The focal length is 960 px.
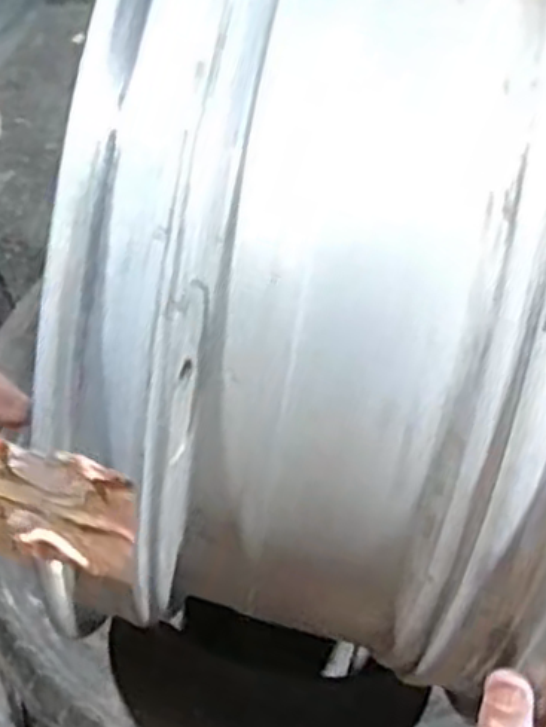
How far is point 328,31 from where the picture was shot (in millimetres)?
435

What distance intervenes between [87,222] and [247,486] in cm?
14.1

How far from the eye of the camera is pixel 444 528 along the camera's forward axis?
42.1 centimetres

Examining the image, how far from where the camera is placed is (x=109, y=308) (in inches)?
15.47

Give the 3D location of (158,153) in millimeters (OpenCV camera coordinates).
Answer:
(-47, -84, 391)

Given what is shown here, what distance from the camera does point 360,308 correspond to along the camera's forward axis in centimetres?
40.6

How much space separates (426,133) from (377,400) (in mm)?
111

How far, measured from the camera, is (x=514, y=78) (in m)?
0.42

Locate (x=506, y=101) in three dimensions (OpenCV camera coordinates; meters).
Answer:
(0.091, -0.103, 0.413)

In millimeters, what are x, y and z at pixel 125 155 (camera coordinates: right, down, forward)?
(-61, -84, 392)

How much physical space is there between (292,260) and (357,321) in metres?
0.04

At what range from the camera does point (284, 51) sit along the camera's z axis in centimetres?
42.9

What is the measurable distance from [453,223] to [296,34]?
0.362 feet

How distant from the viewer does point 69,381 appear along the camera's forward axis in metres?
0.39

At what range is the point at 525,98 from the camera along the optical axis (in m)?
0.41

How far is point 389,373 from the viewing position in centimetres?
40.7

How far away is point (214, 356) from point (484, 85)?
0.507 feet

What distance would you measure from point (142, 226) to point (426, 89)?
13.2 cm
